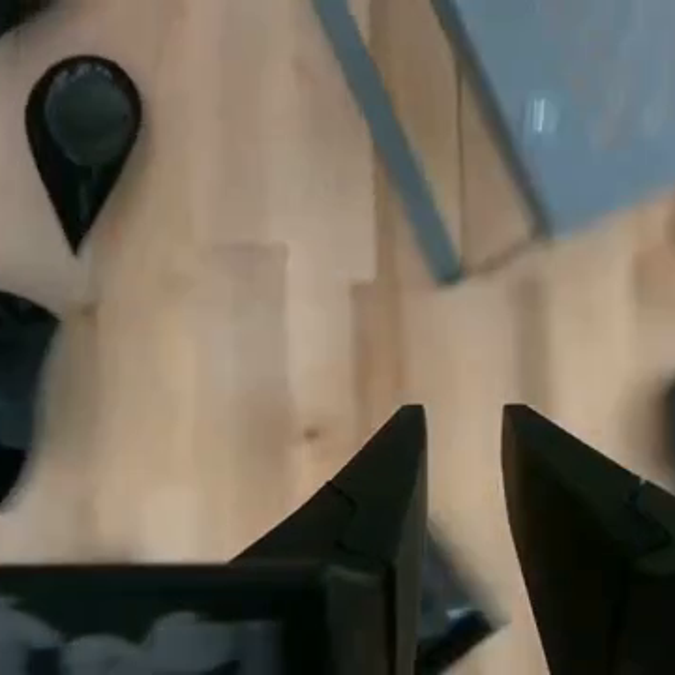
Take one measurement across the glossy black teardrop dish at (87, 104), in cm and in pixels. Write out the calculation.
True span ≈ 5.0 cm
Opposite edges: (27, 123), (121, 170)
Apparent span = √((121 - 27)² + (170 - 123)²) = 105 px
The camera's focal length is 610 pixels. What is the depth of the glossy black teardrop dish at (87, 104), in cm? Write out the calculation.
Distance = focal length · true span / apparent span = 610 · 5.0 / 105 = 29.0 cm
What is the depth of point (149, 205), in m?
0.291
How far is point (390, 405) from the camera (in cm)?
30.2
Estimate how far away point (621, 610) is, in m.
0.060
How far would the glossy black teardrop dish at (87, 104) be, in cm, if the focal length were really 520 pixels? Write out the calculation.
Distance = focal length · true span / apparent span = 520 · 5.0 / 105 = 24.8 cm
